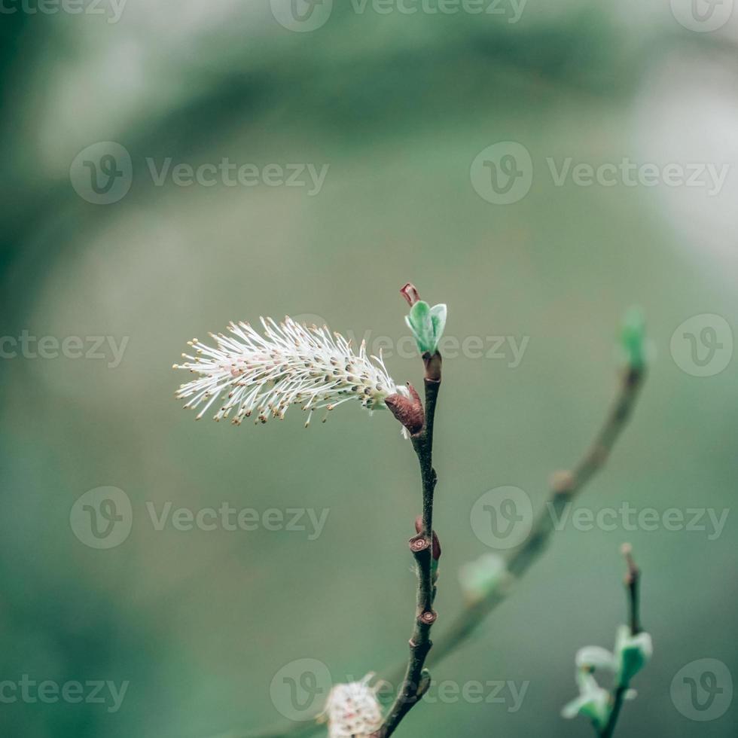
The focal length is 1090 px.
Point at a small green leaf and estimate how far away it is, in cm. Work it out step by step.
Position in the image: (634, 337)
Edge pixels: (632, 307), (636, 369)
Span in the image = √((636 − 632)² + (369 − 307)²) = 62 px
Actual span ≈ 1.2 cm
Distance = focal length × actual span ÷ span in the image = 1090 × 1.2 ÷ 62 = 21.1 cm
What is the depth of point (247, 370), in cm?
21.9
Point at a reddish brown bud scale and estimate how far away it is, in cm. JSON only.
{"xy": [407, 410], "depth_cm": 20.0}
